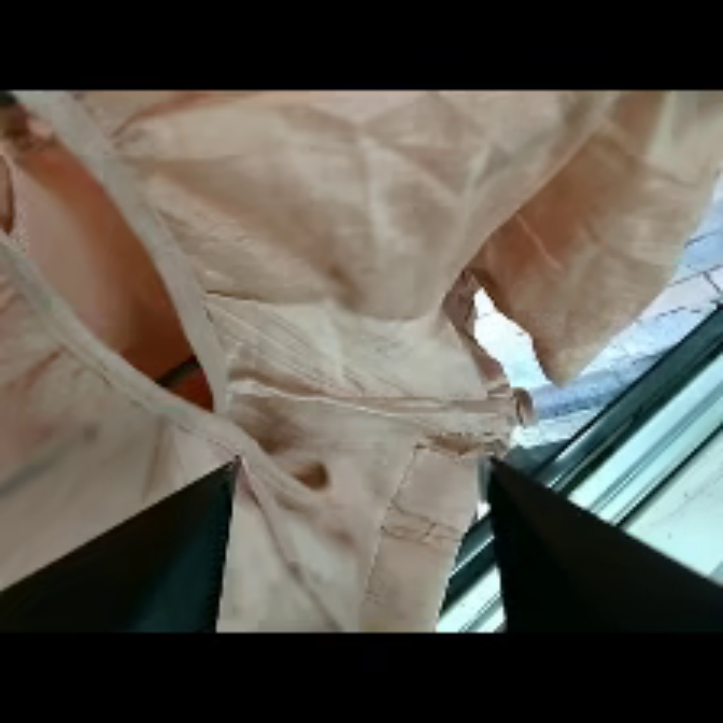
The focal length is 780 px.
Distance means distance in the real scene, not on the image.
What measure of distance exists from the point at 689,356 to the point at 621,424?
2.81 inches

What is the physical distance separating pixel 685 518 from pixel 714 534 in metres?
0.02

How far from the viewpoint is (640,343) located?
576 mm

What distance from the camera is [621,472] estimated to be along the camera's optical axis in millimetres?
555

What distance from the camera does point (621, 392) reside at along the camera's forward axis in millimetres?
572

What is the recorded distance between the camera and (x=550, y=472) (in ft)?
1.82

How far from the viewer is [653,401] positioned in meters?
0.56

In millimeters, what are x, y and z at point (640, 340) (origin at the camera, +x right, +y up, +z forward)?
(226, 25, 577)

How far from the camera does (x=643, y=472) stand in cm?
55.5

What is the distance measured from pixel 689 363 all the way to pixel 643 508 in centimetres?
11.2

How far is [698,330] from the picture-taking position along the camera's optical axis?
1.884 feet

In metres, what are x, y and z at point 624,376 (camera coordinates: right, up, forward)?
(0.212, -0.002, 0.573)

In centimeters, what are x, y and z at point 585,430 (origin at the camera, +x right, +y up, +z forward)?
(18.1, -4.2, 56.6)

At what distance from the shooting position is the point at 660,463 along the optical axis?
557 mm

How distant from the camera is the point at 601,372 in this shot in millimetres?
573
